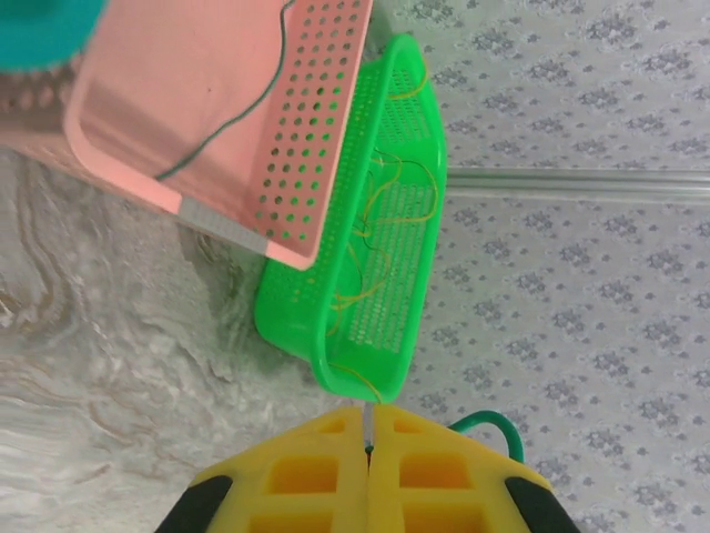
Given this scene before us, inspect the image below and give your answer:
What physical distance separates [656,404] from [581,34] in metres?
0.52

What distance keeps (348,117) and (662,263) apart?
1.903ft

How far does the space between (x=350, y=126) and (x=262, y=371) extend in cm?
25.6

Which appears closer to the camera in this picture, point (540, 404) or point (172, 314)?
point (172, 314)

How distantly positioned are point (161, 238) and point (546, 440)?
62.3 cm

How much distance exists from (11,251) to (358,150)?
25.8 centimetres

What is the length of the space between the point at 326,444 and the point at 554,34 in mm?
578

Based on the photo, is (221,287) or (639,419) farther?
(639,419)

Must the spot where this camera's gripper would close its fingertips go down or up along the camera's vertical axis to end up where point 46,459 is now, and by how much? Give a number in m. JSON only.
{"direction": "down", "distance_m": 0.078}

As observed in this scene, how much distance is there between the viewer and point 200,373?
36.2 cm

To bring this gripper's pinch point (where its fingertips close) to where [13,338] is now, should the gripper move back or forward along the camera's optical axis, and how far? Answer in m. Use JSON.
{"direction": "forward", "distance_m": 0.139}

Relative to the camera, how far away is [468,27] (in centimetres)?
52.4

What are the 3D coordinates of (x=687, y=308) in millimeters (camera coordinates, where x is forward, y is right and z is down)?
(654, 497, 62)

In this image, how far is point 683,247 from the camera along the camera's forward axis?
682mm

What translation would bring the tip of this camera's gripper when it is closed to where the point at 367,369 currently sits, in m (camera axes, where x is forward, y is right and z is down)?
(0.455, 0.008, 0.093)

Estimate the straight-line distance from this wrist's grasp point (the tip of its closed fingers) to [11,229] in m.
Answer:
0.23

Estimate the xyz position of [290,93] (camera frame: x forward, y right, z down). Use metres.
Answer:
(0.397, -0.064, -0.159)

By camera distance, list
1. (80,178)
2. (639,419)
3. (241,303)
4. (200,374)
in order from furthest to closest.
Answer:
(639,419)
(241,303)
(200,374)
(80,178)

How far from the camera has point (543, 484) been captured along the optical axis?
6.1 centimetres

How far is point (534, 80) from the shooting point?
58.1cm

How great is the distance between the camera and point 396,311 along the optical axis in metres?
0.58

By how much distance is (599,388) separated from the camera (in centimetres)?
66.1

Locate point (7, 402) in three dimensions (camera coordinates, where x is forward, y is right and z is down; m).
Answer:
(0.232, -0.190, 0.073)

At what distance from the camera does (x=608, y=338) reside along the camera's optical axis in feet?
2.23

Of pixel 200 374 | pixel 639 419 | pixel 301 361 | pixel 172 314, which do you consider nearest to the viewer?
pixel 172 314

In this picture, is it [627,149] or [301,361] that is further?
[627,149]

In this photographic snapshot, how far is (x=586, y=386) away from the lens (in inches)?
26.30
